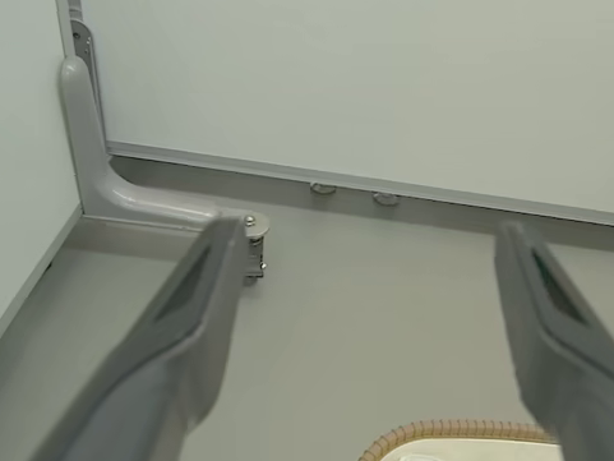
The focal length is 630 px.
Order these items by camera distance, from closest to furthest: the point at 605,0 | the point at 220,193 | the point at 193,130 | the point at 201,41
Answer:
1. the point at 605,0
2. the point at 201,41
3. the point at 193,130
4. the point at 220,193

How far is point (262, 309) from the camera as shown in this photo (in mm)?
731

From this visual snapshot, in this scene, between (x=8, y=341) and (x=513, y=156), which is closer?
(x=8, y=341)

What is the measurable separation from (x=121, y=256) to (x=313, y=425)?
327mm

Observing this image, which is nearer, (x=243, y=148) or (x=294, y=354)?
(x=294, y=354)

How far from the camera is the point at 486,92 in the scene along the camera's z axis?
2.348ft

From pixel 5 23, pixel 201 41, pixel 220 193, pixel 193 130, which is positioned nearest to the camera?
pixel 5 23

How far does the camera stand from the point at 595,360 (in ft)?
0.242

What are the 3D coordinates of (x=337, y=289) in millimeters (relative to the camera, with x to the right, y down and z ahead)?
(40, 70, 763)

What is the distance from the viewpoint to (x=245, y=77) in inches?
29.17

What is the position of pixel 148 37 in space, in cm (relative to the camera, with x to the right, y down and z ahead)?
(-18.0, -22.4, 72.4)

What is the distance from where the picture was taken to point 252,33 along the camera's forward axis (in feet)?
2.315

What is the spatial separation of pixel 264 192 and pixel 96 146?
0.275m

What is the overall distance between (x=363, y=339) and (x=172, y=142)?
35.0 centimetres

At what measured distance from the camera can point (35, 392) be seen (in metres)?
0.634

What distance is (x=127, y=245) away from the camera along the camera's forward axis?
0.796 metres

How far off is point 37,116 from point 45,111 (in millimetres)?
15

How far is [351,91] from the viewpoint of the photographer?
735 millimetres

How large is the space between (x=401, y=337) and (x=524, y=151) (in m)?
0.279

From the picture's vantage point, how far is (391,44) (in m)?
0.693

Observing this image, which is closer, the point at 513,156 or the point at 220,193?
the point at 513,156

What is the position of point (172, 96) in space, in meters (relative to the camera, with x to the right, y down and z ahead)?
(-0.161, -0.165, 0.769)

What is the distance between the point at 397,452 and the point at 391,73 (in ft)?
1.427
